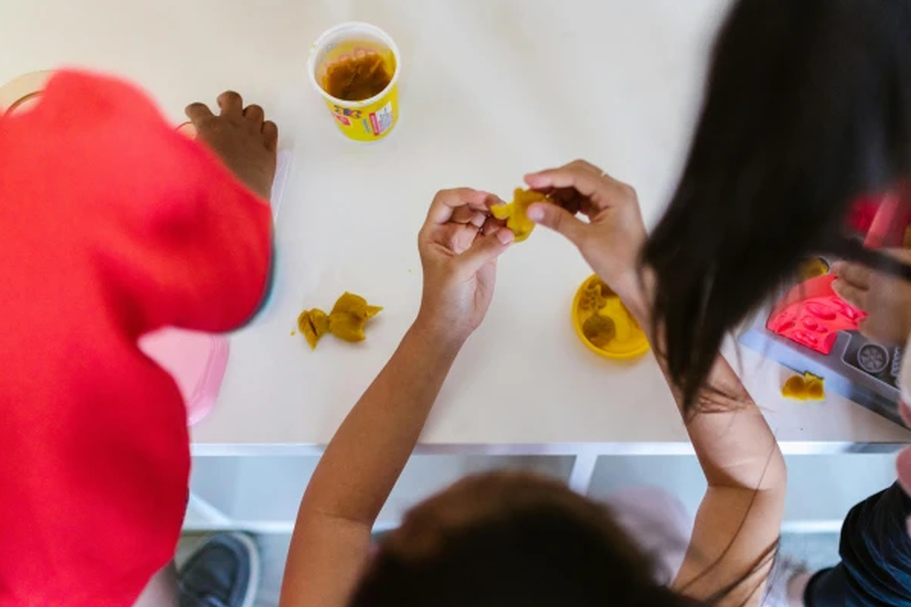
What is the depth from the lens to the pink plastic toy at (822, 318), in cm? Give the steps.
Edges: (767, 329), (834, 275)
Real span across the line of sight ≈ 7.4 cm
Span in pixels = √((834 - 767)² + (329 - 275)²) = 86 px
Focal length ≈ 760 px
Depth = focal length × real span / span in pixels = 760 × 7.4 / 86 = 65.4 cm
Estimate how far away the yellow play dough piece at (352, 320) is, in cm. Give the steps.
Edges: (362, 297), (340, 339)
Real span across the line of sight ≈ 4.2 cm
Span in pixels = √((362 - 340)² + (339 - 297)²) = 47 px
Depth = focal length × real span / span in pixels = 760 × 4.2 / 47 = 67.9 cm
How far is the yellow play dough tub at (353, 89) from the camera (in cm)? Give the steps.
Edges: (356, 22), (356, 141)
Real span across the line of sight ≈ 10.8 cm
Span in pixels = 141 - 22 = 119 px
Depth = focal length × real span / span in pixels = 760 × 10.8 / 119 = 69.0 cm
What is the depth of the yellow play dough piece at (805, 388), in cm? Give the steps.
Edges: (781, 387), (824, 387)
Real span across the line of sight ≈ 3.7 cm
Span in pixels = 824 - 781 = 43 px
Depth = focal length × real span / span in pixels = 760 × 3.7 / 43 = 65.4 cm
